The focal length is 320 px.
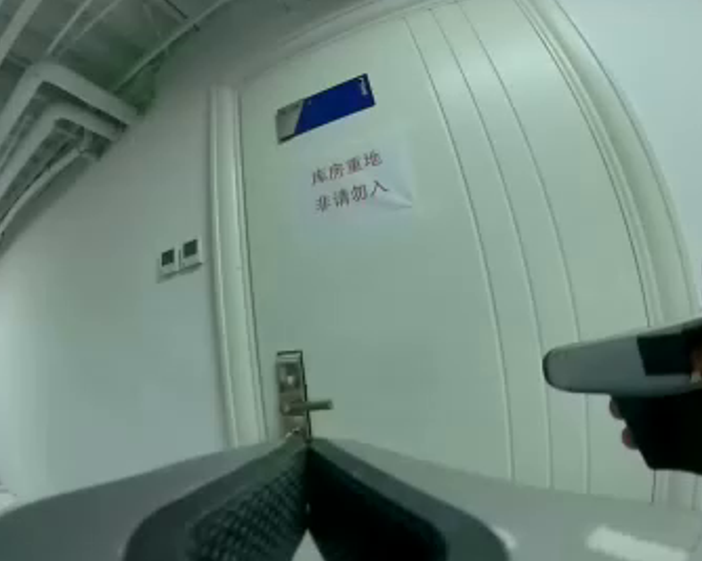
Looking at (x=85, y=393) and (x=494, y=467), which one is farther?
(x=85, y=393)

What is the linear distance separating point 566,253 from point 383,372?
0.446m

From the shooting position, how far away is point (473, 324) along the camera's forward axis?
62.1cm

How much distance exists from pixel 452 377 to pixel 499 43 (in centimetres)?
81.2

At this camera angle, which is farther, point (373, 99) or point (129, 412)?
point (129, 412)

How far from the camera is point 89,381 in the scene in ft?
3.346

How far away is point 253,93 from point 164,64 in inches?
27.98

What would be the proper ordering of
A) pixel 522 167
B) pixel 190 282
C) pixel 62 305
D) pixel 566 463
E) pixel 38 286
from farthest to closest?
pixel 38 286, pixel 62 305, pixel 190 282, pixel 522 167, pixel 566 463

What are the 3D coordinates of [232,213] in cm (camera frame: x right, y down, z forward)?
(-33.3, -19.4, 84.9)

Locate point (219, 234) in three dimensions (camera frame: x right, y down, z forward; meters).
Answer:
(-0.367, -0.133, 0.839)

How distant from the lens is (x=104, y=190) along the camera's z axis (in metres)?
1.152

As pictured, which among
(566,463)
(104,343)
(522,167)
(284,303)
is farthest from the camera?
(104,343)

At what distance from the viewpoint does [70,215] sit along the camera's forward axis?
1.249 m

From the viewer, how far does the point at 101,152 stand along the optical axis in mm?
1221

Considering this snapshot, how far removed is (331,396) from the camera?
0.692 meters

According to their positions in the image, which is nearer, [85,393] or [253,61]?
[253,61]

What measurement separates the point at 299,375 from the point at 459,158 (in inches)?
24.03

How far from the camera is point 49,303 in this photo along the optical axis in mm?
1223

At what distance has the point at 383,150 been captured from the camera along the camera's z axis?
735 millimetres

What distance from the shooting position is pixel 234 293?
31.70 inches

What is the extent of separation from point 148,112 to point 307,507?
1.567m

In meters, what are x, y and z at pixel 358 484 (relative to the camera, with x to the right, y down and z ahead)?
(0.003, 0.054, 0.075)

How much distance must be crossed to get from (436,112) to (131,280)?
110.6 centimetres
